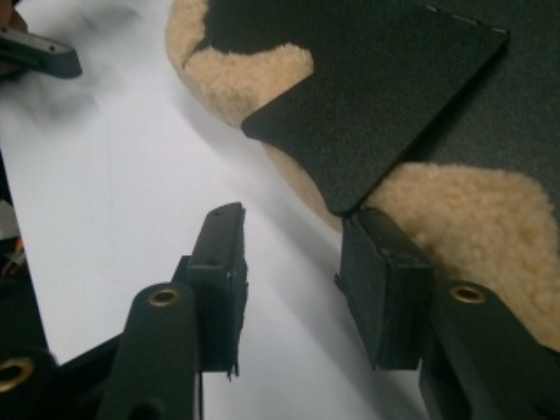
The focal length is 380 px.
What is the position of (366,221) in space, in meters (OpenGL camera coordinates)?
(0.019, -0.002, -0.083)

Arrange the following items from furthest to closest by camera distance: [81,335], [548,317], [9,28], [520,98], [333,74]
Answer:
[9,28]
[81,335]
[333,74]
[520,98]
[548,317]

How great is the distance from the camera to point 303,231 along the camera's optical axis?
136mm

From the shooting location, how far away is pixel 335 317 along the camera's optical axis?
11.9 centimetres

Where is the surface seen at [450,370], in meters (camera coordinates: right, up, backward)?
(0.028, -0.026, -0.064)

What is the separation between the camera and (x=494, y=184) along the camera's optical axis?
9.6cm

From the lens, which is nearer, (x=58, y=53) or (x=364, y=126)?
(x=364, y=126)

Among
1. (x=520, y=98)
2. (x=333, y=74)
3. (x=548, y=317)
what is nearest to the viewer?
(x=548, y=317)

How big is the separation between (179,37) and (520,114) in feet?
0.459

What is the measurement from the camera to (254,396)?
0.384 feet

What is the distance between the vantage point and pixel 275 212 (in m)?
0.144

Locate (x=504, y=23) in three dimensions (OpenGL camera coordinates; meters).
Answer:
(0.066, 0.055, -0.114)

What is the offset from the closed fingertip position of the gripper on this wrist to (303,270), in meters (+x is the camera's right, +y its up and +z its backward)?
(0.005, -0.014, -0.017)

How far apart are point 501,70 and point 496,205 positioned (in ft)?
0.139

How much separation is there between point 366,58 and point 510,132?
1.93 inches

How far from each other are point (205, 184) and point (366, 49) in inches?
3.24

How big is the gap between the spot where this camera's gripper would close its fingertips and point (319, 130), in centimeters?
3.2

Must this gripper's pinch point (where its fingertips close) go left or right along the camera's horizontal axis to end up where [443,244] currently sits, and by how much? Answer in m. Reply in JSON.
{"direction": "right", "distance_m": 0.032}

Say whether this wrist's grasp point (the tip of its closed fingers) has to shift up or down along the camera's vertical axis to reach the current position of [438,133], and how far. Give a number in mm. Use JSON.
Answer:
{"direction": "up", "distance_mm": 28}

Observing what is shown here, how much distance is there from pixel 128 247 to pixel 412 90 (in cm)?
12.7

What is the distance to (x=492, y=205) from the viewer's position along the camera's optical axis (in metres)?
0.093

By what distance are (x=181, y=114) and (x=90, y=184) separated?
0.197 feet

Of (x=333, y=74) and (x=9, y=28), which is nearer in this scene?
(x=333, y=74)

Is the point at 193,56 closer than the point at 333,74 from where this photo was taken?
No

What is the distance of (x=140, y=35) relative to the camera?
0.797ft

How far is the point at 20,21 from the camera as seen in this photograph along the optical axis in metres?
0.236

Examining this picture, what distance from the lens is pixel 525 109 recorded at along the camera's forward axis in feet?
0.335
